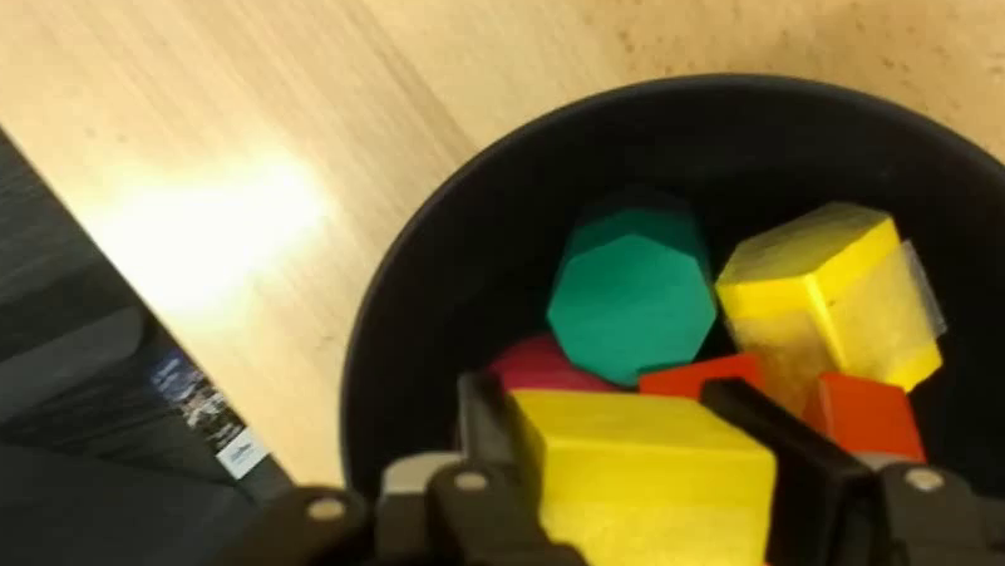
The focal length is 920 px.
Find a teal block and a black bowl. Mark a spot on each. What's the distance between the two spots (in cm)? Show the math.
Teal block: at (634, 309), depth ≈ 22.4 cm
Black bowl: at (753, 99), depth ≈ 18.0 cm
Difference across the image ≈ 4.0 cm
Depth difference = 22.4 - 18.0 = 4.4 cm
Total distance = √(difference across the image² + depth difference²) = √(4.0² + 4.4²) = 5.9 cm
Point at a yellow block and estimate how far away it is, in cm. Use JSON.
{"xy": [654, 523], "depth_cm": 14.4}
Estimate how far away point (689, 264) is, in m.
0.216
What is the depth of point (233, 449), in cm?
139.8
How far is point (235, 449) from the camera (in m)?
1.396
